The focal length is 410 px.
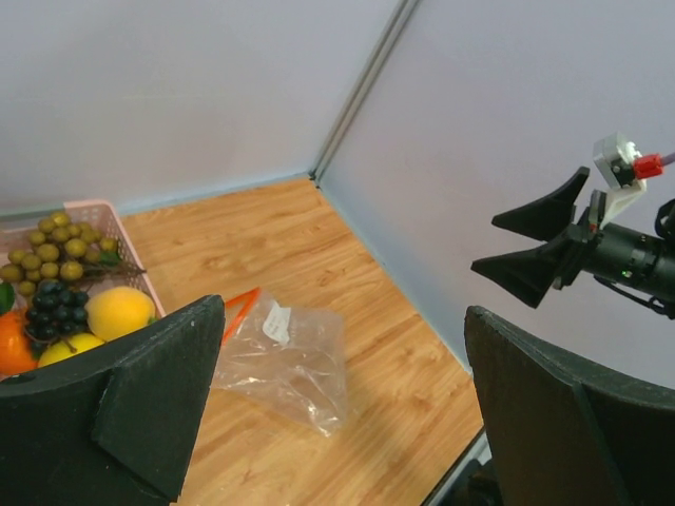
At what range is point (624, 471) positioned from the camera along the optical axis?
0.209 ft

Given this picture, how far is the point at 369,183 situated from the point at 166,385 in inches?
37.61

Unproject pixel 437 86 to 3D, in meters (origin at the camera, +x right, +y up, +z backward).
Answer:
(0.190, 0.346, -0.836)

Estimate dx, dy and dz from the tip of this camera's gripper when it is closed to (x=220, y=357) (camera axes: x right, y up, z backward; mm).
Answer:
(-169, -121, -416)

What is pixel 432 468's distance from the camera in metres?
0.72

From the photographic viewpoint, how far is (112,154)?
2.173 ft

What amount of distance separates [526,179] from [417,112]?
10.78 inches

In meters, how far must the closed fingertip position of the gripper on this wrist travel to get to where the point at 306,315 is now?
0.57

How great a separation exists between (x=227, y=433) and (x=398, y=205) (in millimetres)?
621

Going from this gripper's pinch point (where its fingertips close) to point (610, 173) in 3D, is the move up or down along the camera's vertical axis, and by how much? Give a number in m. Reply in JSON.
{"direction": "up", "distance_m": 0.095}

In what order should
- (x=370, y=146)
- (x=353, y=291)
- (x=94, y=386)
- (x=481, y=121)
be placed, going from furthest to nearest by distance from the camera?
(x=370, y=146) > (x=353, y=291) > (x=481, y=121) > (x=94, y=386)

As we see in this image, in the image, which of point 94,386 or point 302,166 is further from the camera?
point 302,166

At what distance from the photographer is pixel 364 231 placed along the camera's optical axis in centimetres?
108.4

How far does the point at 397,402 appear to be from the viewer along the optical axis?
30.52 inches

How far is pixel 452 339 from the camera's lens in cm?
95.7

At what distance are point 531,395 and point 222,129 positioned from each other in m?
0.79

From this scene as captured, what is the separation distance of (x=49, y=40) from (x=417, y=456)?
812 millimetres

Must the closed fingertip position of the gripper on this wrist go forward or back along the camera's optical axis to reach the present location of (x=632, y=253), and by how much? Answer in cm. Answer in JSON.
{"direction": "forward", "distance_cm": 24.8}

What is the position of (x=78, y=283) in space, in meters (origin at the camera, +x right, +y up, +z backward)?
(-0.389, -0.039, -0.598)

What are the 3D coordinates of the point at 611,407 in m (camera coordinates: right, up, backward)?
(0.044, -0.025, -0.066)

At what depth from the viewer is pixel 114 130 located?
632mm

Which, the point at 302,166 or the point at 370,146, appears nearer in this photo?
the point at 370,146

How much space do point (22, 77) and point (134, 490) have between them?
59.6 centimetres

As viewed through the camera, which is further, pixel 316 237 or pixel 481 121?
pixel 316 237

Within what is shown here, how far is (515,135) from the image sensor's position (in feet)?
2.50

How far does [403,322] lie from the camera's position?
91.0 cm

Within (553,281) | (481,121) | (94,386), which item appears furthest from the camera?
(481,121)
